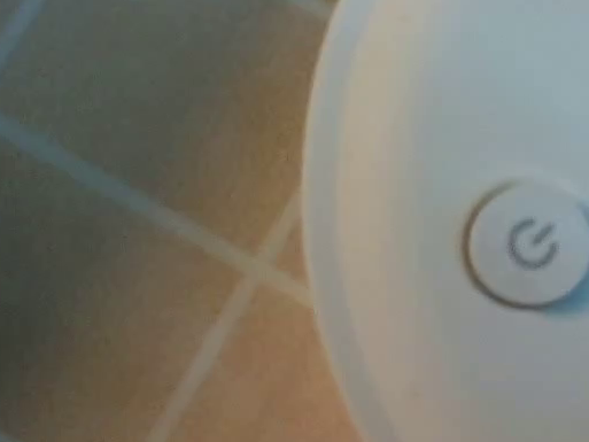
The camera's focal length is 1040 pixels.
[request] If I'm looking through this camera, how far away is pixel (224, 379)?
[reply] Around 15.5 cm.
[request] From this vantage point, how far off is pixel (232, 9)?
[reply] It's 15.9 cm away.
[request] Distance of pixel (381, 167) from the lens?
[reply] Estimated at 12.7 cm.
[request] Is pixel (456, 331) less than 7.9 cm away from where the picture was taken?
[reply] Nope
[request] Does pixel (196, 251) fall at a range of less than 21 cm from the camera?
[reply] Yep
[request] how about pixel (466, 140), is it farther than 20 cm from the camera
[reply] Nope
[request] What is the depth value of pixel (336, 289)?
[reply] Somewhere near 12.8 cm.
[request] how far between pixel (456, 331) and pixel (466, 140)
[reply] I'd say 2.3 cm.
